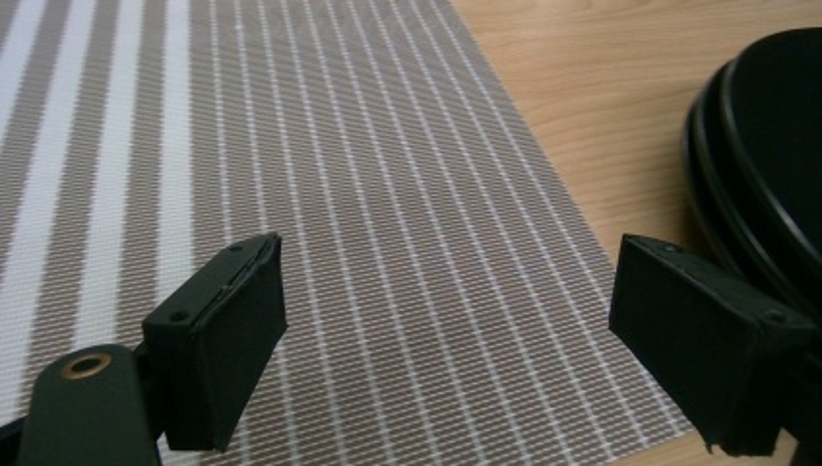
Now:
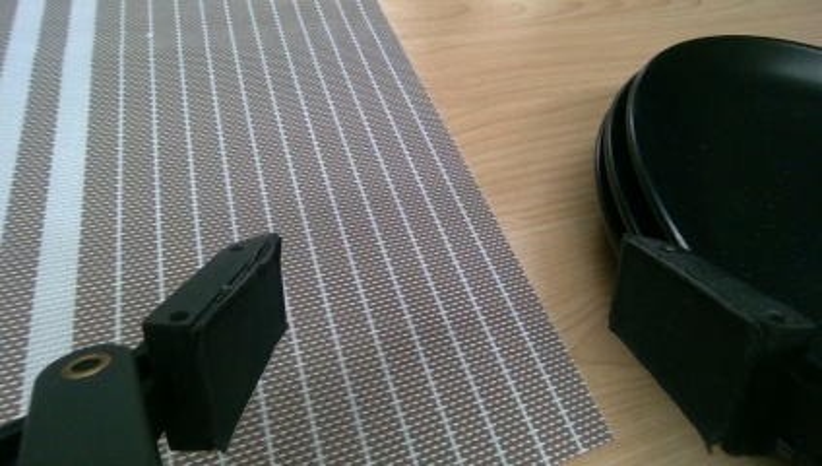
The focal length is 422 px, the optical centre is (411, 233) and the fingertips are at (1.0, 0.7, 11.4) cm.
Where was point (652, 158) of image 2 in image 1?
[759, 148]
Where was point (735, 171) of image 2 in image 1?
out of view
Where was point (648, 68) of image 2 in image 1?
[741, 60]
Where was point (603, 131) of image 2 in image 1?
[691, 122]
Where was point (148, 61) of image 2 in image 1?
[239, 51]
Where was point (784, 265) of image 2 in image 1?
out of view
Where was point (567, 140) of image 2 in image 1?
[644, 134]
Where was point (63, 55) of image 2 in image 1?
[165, 46]
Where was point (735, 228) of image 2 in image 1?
out of view
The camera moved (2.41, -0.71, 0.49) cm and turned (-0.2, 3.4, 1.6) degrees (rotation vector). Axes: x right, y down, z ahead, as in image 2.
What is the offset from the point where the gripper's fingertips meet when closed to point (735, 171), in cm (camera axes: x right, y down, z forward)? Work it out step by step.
Same point in image 1: out of view, so can't triangulate
Depth by eye: about 17.8 cm
Right of the camera = (x - centre x) * depth / focal length = (735 - 411) * 17.8 / 422 = 13.7 cm
Down from the camera = (y - centre y) * depth / focal length = (171 - 233) * 17.8 / 422 = -2.6 cm
Offset = (right, down, depth) - fingertips = (13.7, -2.6, 17.8) - (1.0, 0.7, 11.4) = (12.7, -3.3, 6.4) cm
Between the fingers? no
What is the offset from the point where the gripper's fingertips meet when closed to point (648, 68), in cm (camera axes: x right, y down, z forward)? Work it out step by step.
Same point in image 1: (741, 60)
Lens distortion: small
With the camera's turn undone = (741, 60) rotated by (0.2, -3.4, -1.6) degrees = (698, 57)
Shift in x = 698 - 648 = 50 px
Pixels from centre = 698 - 411 = 287 px
Depth = (focal length * move right - pixels from centre * move ahead) / shift = (422 * 2.41 - 287 * 0.49) / 50 = (1017.02 - 140.63) / 50 = 876.39 / 50 = 17.5 cm
Right of the camera = (x - centre x) * depth / focal length = (648 - 411) * 17.5 / 422 = 9.8 cm
Down from the camera = (y - centre y) * depth / focal length = (68 - 233) * 17.5 / 422 = -6.8 cm
Offset = (right, down, depth) - fingertips = (9.8, -6.8, 17.5) - (1.0, 0.7, 11.4) = (8.8, -7.5, 6.1) cm
Between the fingers? no
